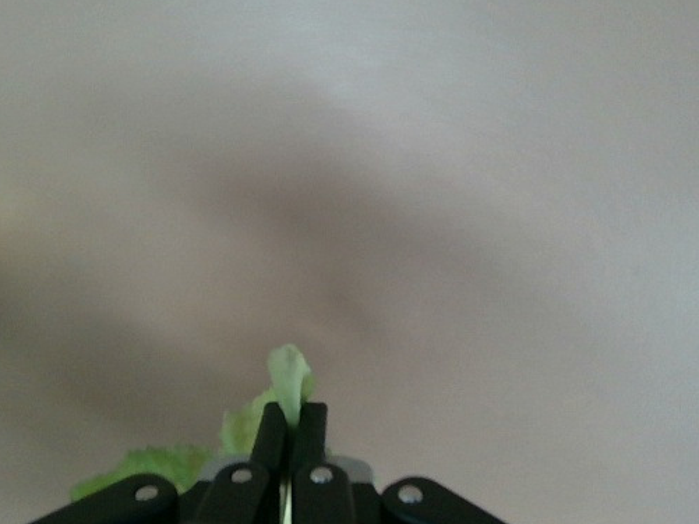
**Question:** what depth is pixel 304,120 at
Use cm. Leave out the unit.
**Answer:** 26.3

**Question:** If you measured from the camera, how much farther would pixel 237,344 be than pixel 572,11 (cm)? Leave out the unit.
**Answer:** 4.4

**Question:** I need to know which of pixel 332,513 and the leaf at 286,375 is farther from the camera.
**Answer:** leaf at 286,375

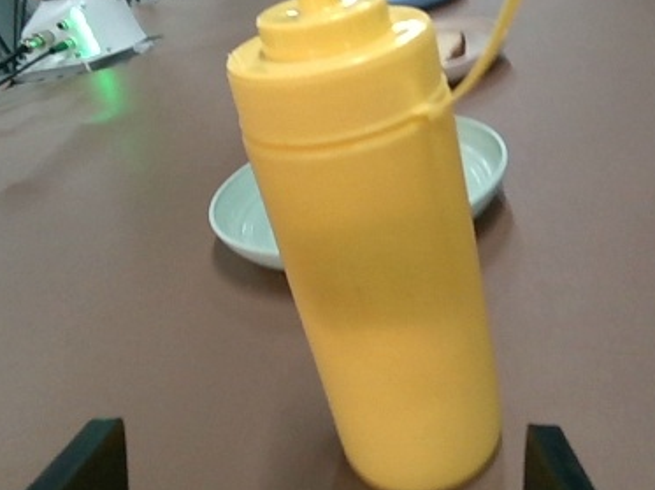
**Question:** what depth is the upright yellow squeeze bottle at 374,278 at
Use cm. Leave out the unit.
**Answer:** 20.0

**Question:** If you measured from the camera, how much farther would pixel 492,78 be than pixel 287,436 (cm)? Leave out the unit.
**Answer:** 33.7

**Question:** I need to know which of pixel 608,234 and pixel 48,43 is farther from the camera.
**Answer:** pixel 48,43

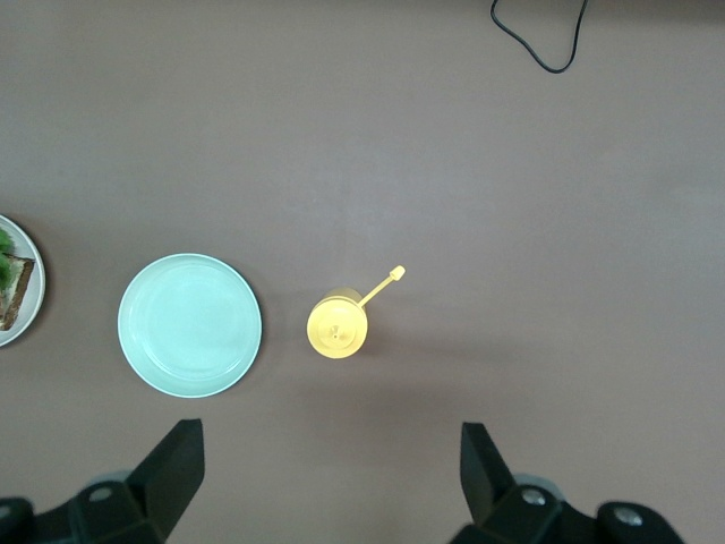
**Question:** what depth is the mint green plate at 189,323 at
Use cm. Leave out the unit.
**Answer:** 61.3

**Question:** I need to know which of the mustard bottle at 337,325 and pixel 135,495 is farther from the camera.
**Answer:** mustard bottle at 337,325

